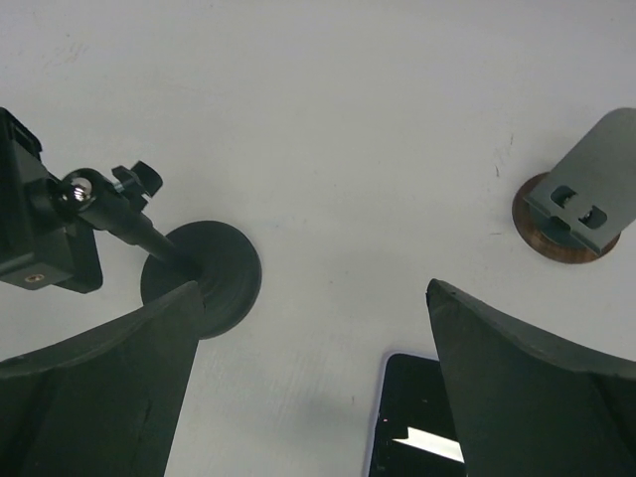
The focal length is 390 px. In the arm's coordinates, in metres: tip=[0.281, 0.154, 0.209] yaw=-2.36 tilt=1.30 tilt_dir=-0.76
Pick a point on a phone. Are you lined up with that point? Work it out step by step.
Phone: pixel (413, 442)
Where the gripper would land if lowered straight down: (337, 358)
Gap right in the image ~ 0.058 m
Gap up in the image ~ -0.064 m
Image right, in the arm's axes = (cos(yaw), sin(yaw)) = (cos(-2.36), sin(-2.36)) = (-0.710, -0.704)
Image up, in the arm's axes = (-sin(yaw), cos(yaw)) = (0.704, -0.710)
Move = gap right * image right + gap up * image up = 0.058 * (-0.710, -0.704) + (-0.064) * (0.704, -0.710) = (-0.086, 0.005) m
New position = tip + move = (0.281, 0.154) + (-0.086, 0.005) = (0.195, 0.159) m
Distance to move = sqrt((-0.086)**2 + 0.005**2) = 0.086 m
Lined up (within 0.02 m)? 0.086 >= 0.02, so no
